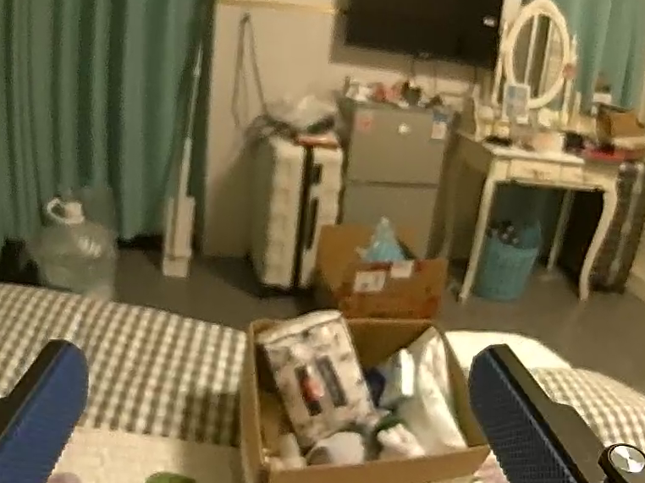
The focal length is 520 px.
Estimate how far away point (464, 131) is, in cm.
217.6
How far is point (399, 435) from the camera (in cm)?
42.6
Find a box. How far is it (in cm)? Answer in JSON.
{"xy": [361, 288], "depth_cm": 167.6}
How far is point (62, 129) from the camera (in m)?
2.118
